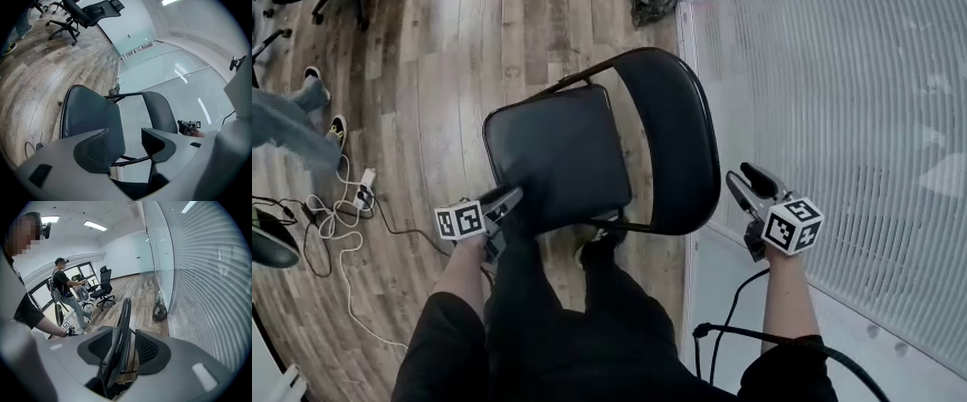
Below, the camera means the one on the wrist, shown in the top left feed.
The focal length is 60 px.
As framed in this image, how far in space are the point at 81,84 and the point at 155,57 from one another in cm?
205.2

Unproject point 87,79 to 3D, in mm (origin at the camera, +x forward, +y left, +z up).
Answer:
(754, 584, 322)

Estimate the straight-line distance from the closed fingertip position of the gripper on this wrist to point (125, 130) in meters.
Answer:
0.925

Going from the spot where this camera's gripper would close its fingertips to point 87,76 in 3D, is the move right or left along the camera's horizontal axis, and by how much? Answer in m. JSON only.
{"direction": "left", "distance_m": 0.597}

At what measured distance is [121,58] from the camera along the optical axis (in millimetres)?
3367

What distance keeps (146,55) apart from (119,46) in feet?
6.998

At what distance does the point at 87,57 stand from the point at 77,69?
16.76 inches

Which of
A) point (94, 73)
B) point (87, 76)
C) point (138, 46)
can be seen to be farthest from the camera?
point (138, 46)

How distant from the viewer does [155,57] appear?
4.884 feet

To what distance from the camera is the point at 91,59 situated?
931mm

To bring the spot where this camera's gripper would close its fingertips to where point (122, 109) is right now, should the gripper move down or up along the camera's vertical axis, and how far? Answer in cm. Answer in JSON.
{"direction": "down", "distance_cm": 11.2}

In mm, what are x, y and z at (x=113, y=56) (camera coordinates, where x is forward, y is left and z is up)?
(2106, 564, 1847)

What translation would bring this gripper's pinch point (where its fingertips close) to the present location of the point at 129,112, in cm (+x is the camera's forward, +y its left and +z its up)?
(95.8, -5.4, -15.4)

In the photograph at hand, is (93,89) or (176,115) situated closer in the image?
(176,115)

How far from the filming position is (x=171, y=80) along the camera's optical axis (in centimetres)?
92.4

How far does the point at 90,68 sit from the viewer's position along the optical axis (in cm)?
86.3

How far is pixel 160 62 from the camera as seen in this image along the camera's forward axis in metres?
1.284

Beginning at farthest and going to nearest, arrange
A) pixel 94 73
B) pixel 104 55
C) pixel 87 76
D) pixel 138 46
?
pixel 138 46
pixel 104 55
pixel 94 73
pixel 87 76

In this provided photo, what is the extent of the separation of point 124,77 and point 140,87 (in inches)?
28.46

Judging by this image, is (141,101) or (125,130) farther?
(141,101)

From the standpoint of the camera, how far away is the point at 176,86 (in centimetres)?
82.2

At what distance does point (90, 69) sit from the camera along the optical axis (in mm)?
856

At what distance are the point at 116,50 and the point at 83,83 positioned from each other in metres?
3.594

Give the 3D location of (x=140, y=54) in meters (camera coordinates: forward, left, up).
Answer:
(2.041, -0.593, 1.924)

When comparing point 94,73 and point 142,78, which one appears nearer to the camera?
point 94,73

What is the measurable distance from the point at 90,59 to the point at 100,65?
28.6cm

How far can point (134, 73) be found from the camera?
153.1cm
